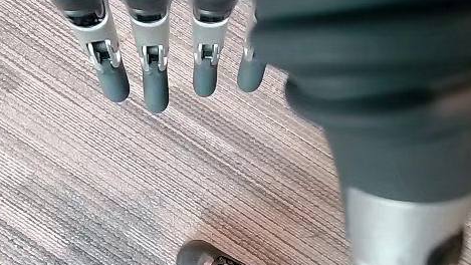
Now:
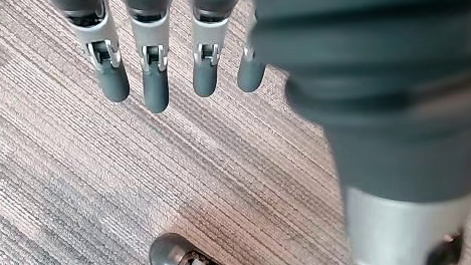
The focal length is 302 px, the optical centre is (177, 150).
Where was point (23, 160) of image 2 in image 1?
[44, 180]
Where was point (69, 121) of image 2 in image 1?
[85, 138]
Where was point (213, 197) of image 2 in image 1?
[233, 200]
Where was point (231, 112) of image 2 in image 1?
[242, 115]
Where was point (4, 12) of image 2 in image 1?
[11, 35]
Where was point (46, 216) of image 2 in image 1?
[72, 234]
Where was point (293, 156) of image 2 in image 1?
[308, 152]
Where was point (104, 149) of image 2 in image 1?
[122, 162]
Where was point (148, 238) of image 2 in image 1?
[173, 247]
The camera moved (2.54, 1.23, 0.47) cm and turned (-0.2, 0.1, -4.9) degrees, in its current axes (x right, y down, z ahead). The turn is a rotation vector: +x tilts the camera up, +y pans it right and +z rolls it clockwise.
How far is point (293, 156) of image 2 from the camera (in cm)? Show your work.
Same point in image 1: (308, 152)
Lens distortion: small
Without the rotation = (308, 152) rotated by (0.2, -0.1, 4.9) degrees = (307, 162)
Disparity in x = 307 - 293 = 14 px
Pixels from centre = 307 - 177 = 130 px
Depth = (focal length * move right - pixels from centre * move ahead) / disparity = (302 * 2.54 - 130 * 0.47) / 14 = (767.08 - 61.1) / 14 = 705.98 / 14 = 50.4 cm
